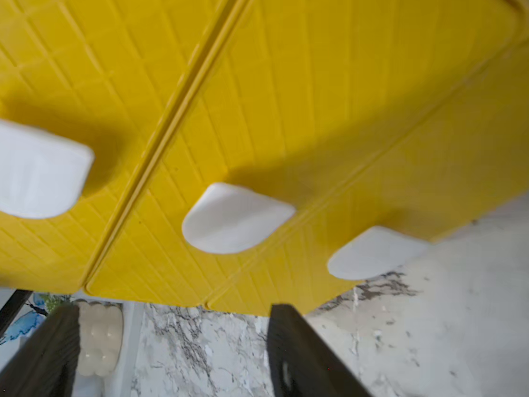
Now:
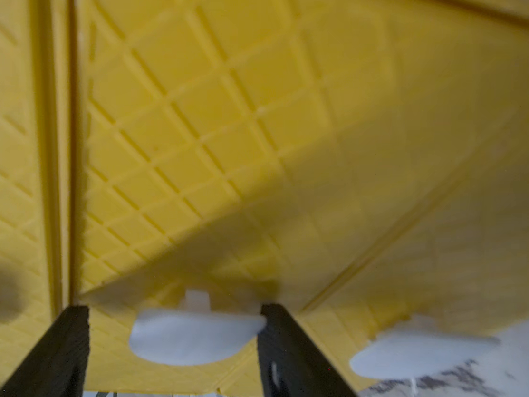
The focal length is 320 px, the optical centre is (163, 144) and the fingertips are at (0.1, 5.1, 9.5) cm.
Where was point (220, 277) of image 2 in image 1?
[268, 169]
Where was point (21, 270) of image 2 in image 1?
[135, 136]
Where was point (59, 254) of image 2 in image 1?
[166, 130]
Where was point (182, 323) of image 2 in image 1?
[237, 199]
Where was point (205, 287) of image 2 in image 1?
[254, 178]
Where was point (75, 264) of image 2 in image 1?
[168, 145]
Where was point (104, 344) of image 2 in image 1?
[152, 223]
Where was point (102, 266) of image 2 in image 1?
[185, 152]
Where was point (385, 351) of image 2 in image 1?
[356, 249]
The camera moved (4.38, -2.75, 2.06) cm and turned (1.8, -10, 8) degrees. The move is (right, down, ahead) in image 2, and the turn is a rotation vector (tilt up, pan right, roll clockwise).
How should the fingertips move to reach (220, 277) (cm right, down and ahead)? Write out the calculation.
In image 1: (268, 169)
Lens distortion: small
Corrected for the turn = (268, 169) rotated by (-1.8, 10, -8) degrees = (338, 161)
Parallax in x = 338 - 220 = 118 px
Pixels from centre = 338 - 163 = 175 px
Depth = (focal length · move right - pixels from centre · move ahead) / parallax = (320 · 4.38 - 175 · 2.06) / 118 = (1401.6 - 360.5) / 118 = 1041.1 / 118 = 8.8 cm
Right of the camera ≈ 1.6 cm
Down from the camera ≈ 3.4 cm
From the fingertips = (right, down, depth) - fingertips = (1.6, 3.4, 8.8) - (0.1, 5.1, 9.5) = (1.5, -1.7, -0.7) cm
Would the fingertips close on that exact spot? maybe
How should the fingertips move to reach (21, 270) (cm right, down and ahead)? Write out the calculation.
In image 1: (135, 136)
Lens distortion: small
Corrected for the turn = (135, 136) rotated by (-1.8, 10, -8) degrees = (191, 146)
Parallax in x = 191 - 21 = 170 px
Pixels from centre = 191 - 163 = 28 px
Depth = (focal length · move right - pixels from centre · move ahead) / parallax = (320 · 4.38 - 28 · 2.06) / 170 = (1401.6 - 57.68) / 170 = 1343.92 / 170 = 7.9 cm
Right of the camera ≈ -3.5 cm
Down from the camera ≈ 2.9 cm
From the fingertips = (right, down, depth) - fingertips = (-3.5, 2.9, 7.9) - (0.1, 5.1, 9.5) = (-3.6, -2.2, -1.6) cm
Would the fingertips close on that exact spot? no
